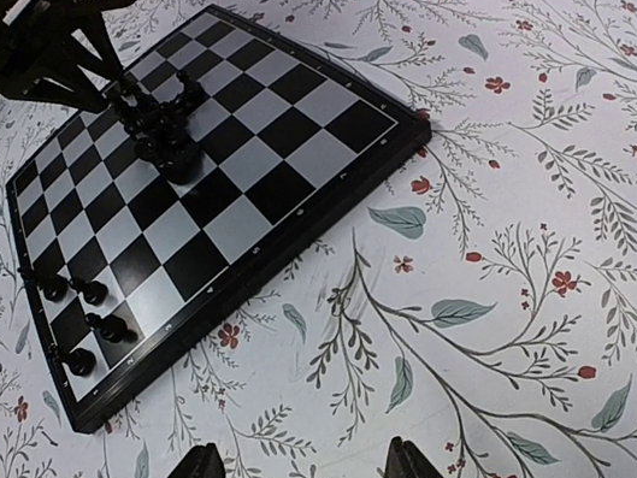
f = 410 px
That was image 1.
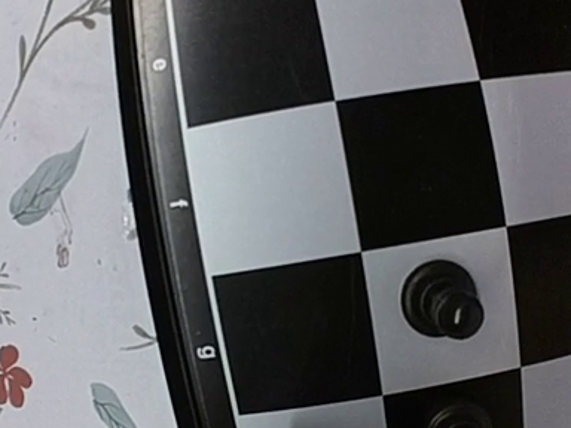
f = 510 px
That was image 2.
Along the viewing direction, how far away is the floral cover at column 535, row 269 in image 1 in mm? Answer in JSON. {"result_mm": 193}
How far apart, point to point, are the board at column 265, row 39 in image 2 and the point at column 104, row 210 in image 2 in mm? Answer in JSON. {"result_mm": 59}
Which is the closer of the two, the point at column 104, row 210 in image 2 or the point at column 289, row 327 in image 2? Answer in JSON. {"result": "point at column 289, row 327 in image 2"}
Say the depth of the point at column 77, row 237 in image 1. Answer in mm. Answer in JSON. {"result_mm": 261}
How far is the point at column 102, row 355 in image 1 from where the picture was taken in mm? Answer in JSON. {"result_mm": 214}
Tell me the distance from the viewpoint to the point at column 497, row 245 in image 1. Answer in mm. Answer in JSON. {"result_mm": 204}
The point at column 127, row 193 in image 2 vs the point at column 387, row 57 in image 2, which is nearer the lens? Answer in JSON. {"result": "point at column 387, row 57 in image 2"}
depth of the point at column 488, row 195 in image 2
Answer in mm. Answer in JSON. {"result_mm": 100}
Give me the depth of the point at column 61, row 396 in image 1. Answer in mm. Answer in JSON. {"result_mm": 208}
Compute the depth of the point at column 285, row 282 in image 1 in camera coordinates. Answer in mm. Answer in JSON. {"result_mm": 226}
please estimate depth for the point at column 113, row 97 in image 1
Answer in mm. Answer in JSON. {"result_mm": 291}
